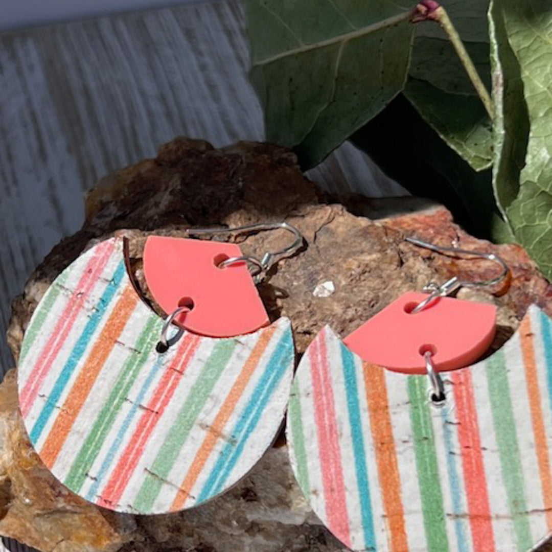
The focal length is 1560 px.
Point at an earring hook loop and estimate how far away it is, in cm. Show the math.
Position in the image: (268, 255)
Edge pixels: (185, 230), (297, 249)
Span in the image = √((297 − 185)² + (249 − 230)²) = 114 px
Physical span ≈ 1.8 cm
Distance = focal length × physical span / span in the image = 1560 × 1.8 / 114 = 24.6 cm
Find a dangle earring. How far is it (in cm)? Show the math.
Position in the image: (157, 372)
Edge pixels: (64, 483), (282, 225)
Span in the image = √((282 − 64)² + (483 − 225)²) = 338 px
Physical span ≈ 4.8 cm
Distance = focal length × physical span / span in the image = 1560 × 4.8 / 338 = 22.2 cm
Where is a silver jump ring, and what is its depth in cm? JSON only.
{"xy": [434, 381], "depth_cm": 21.3}
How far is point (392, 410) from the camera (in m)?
0.214
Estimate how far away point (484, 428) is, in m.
0.212
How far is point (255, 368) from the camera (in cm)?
21.9
